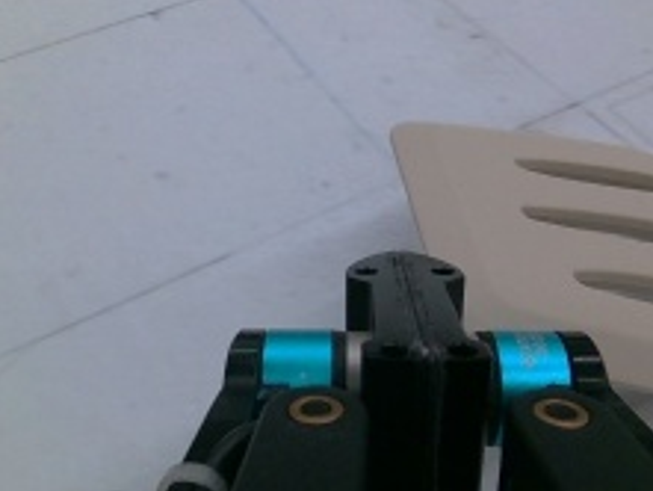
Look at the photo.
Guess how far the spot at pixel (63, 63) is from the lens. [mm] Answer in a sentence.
From the viewpoint of this photo, the spot at pixel (63, 63) is 236 millimeters away.
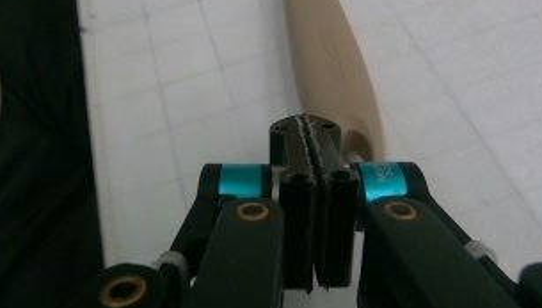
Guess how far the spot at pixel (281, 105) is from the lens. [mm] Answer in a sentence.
From the viewpoint of this photo, the spot at pixel (281, 105) is 135 millimeters away.
